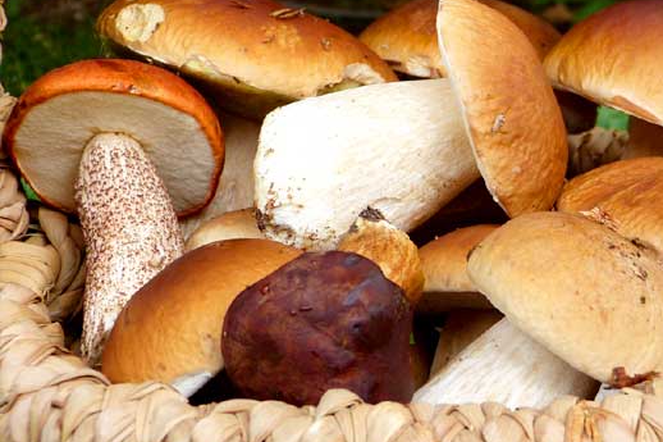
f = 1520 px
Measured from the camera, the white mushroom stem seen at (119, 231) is five hundred twenty-seven millimetres away.
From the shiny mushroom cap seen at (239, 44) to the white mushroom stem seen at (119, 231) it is seventy-eight millimetres.
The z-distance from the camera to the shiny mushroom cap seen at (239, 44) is five hundred forty-two millimetres.
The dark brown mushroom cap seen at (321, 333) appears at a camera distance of four hundred forty-four millimetres.
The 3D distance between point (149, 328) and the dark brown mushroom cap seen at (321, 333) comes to sixty millimetres.
